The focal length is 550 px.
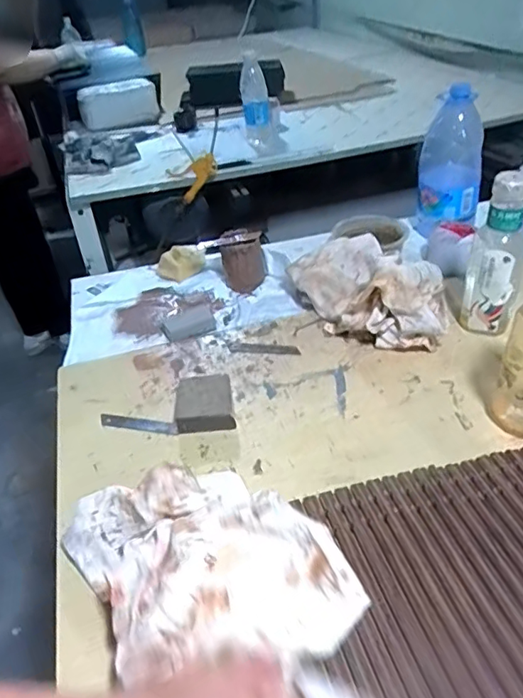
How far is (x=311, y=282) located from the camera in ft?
2.63

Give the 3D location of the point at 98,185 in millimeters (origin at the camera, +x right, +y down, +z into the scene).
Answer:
(-378, -380, 1274)

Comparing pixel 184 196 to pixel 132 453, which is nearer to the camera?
pixel 132 453

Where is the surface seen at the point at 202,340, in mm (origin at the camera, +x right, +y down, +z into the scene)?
(-82, -12, 767)

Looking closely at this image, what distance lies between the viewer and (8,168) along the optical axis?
5.980 feet

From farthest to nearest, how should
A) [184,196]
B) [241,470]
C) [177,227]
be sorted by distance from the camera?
[177,227] > [184,196] > [241,470]

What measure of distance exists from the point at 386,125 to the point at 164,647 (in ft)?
4.75

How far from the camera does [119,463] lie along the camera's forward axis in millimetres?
599

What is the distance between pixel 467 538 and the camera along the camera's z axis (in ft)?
1.48

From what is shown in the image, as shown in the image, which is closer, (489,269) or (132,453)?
(132,453)

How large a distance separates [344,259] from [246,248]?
15.3 centimetres

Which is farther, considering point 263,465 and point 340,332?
point 340,332

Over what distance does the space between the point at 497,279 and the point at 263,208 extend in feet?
3.71

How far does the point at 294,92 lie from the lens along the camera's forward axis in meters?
1.71

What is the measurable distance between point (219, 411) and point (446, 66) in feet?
5.71

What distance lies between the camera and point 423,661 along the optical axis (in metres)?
0.38

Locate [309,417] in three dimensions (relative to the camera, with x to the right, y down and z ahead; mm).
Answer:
(56, 80, 638)

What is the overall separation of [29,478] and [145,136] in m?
1.12

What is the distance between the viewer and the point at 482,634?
39.0 cm

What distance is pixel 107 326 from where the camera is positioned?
835 millimetres

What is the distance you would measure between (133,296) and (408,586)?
62.5 centimetres

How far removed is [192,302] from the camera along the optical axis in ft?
2.81

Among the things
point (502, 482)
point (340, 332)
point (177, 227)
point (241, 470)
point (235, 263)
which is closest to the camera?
point (502, 482)
